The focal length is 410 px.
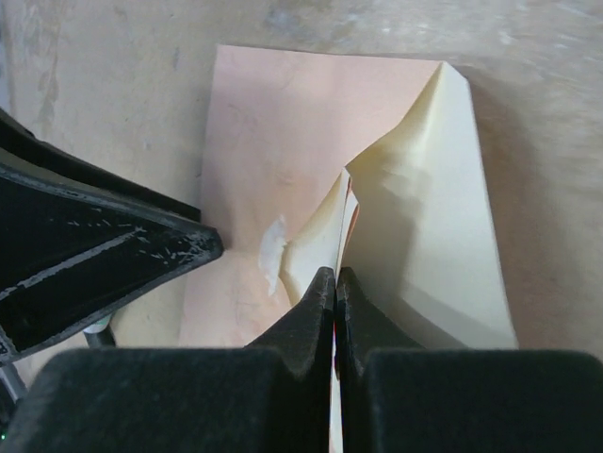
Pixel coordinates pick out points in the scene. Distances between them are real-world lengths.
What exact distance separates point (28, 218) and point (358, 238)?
111mm

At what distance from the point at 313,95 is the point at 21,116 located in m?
0.366

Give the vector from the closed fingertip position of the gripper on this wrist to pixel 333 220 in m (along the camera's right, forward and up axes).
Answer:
(0.000, 0.007, 0.030)

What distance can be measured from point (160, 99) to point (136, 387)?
8.88 inches

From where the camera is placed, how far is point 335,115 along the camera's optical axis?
0.150m

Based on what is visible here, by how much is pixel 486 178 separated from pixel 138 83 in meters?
0.212

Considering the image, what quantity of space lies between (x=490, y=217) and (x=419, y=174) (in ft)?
0.084

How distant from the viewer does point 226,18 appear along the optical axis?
0.190 m

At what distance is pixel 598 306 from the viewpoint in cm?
9.7

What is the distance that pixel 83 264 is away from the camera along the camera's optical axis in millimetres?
157

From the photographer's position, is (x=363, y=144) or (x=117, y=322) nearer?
(x=363, y=144)

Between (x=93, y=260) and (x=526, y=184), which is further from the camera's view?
(x=93, y=260)

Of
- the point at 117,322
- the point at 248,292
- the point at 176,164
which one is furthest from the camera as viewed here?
the point at 117,322

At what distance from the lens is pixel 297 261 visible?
168 millimetres

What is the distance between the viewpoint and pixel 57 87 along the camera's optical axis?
33.8 cm

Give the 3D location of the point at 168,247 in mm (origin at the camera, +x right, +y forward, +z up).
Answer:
(-53, 169, -9)

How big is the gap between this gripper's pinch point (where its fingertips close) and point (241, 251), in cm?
6.2

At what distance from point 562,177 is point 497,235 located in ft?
0.076

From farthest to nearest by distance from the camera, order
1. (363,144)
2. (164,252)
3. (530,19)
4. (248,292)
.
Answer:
(248,292), (164,252), (363,144), (530,19)

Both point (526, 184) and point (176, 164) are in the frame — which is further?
point (176, 164)

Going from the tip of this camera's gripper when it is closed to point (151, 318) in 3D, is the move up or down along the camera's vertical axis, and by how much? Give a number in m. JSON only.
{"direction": "down", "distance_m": 0.029}

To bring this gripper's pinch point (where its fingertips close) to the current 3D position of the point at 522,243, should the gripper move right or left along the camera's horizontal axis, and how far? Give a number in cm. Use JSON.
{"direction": "right", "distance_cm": 5.0}

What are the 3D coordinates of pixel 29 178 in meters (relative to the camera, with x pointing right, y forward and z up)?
(-0.086, 0.138, 0.015)

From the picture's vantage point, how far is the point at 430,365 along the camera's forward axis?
0.033 metres

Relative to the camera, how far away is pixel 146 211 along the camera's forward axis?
6.31 inches

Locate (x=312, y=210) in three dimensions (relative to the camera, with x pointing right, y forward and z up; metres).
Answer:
(0.005, 0.160, 0.006)

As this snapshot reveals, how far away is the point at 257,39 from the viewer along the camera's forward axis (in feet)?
0.580
